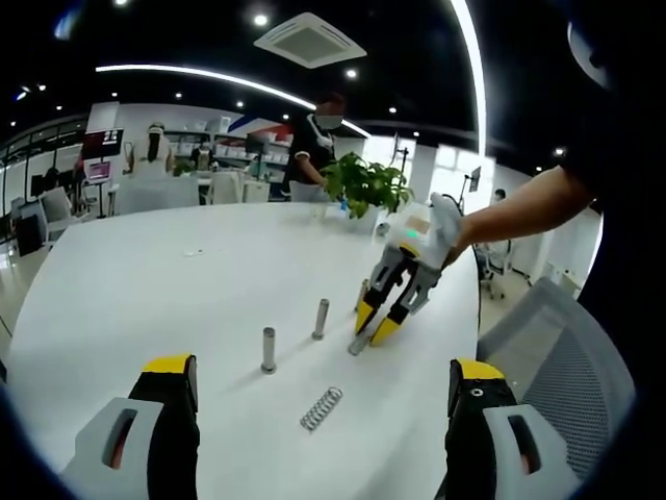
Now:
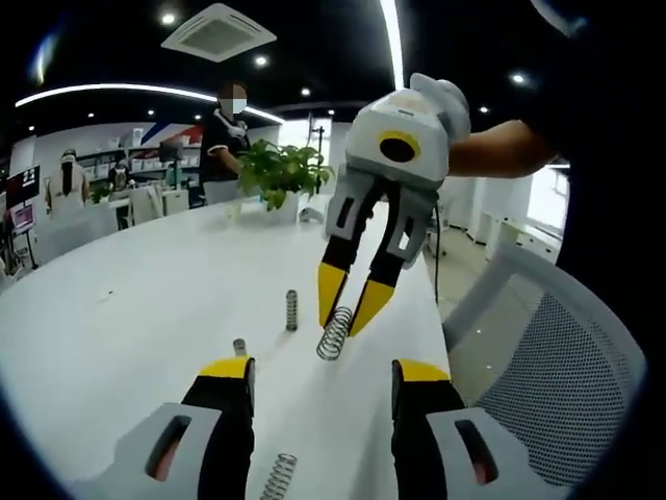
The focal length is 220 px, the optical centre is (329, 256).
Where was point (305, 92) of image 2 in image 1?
[392, 110]
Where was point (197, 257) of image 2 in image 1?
[282, 243]
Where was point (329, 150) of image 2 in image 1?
[411, 172]
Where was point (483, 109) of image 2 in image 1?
[558, 151]
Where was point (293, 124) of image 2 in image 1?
[379, 140]
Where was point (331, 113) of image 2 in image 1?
[416, 135]
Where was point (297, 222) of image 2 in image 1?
[373, 234]
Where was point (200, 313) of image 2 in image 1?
[284, 283]
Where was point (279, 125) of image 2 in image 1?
[364, 138]
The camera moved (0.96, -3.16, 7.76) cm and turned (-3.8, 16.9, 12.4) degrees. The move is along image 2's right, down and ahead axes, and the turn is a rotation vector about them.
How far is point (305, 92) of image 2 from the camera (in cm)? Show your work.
Same point in image 1: (392, 110)
Lens distortion: too large to triangulate
Depth: about 361.2 cm
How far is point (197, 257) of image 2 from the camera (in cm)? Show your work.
Same point in image 1: (282, 243)
Lens distortion: too large to triangulate
Depth: about 46.9 cm
